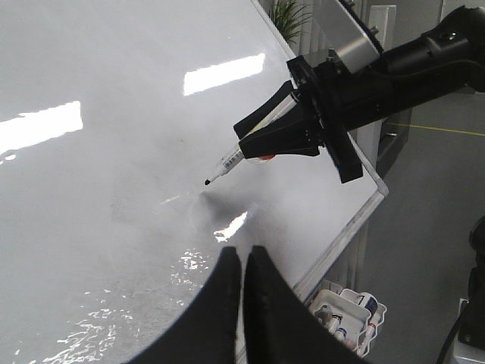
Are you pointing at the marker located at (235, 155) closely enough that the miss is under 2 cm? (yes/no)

no

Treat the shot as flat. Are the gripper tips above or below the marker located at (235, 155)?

Below.

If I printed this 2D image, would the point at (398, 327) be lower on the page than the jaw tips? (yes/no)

Yes.

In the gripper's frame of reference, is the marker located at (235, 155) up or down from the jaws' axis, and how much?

Down: 5 cm.

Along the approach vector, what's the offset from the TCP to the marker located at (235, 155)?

25 cm.

